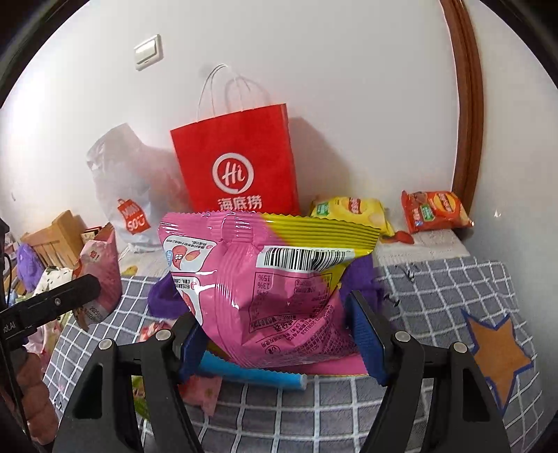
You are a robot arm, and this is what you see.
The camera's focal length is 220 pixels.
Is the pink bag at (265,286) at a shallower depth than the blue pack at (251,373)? yes
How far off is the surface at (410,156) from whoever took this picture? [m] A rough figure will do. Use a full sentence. Measured from the camera, the surface at (410,156) is 0.45 m away.
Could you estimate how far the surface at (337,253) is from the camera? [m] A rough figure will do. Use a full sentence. The distance between the lens and the surface at (337,253) is 0.08 m.
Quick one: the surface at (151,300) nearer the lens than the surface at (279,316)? no
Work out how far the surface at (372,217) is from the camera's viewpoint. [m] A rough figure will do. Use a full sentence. As far as I can tell, the surface at (372,217) is 0.43 m from the camera.
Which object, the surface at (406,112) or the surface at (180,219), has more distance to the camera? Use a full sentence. Of the surface at (406,112) and the surface at (180,219), the camera is farther from the surface at (406,112).
